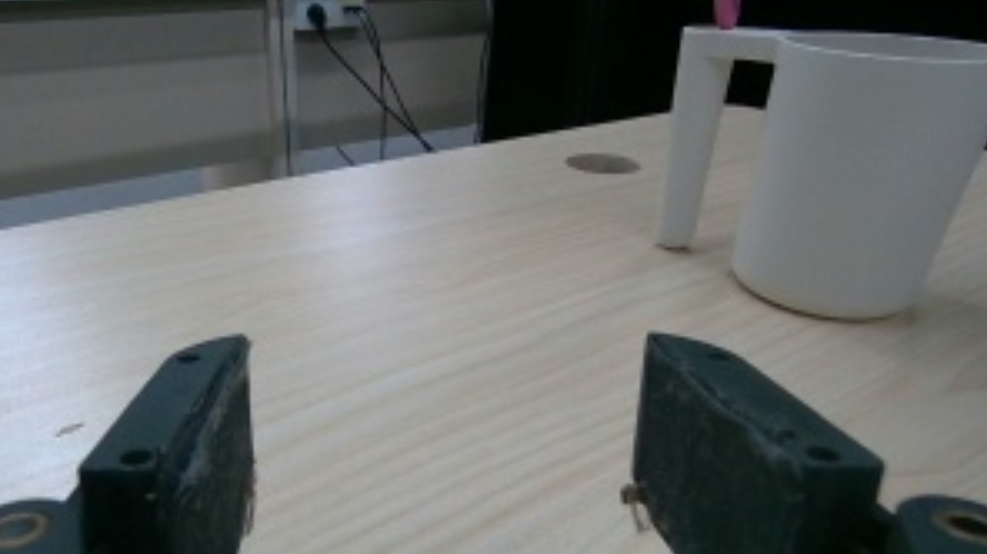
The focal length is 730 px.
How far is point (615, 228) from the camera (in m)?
0.372
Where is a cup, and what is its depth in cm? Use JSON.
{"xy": [871, 168], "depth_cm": 25.1}
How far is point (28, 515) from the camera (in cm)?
6.8
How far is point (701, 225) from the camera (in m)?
0.378
